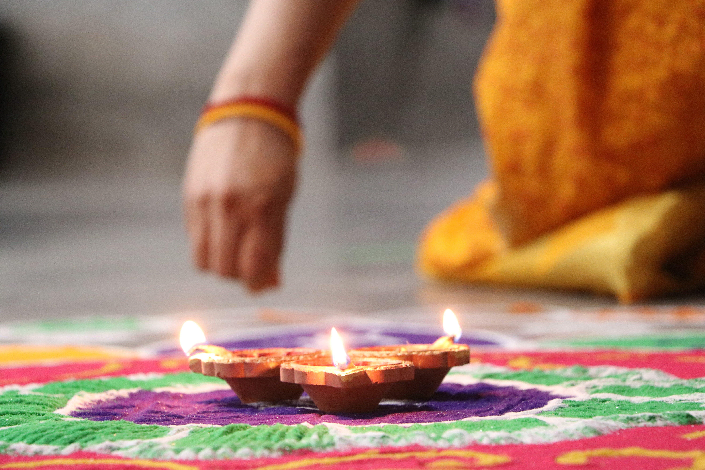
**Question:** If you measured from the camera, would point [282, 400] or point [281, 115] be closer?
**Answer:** Point [282, 400].

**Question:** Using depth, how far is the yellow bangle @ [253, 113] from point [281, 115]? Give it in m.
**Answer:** Roughly 0.021 m.

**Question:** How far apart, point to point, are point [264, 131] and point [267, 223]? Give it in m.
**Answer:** Roughly 0.061 m.

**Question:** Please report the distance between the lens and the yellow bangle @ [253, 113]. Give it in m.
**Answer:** Roughly 0.766 m.

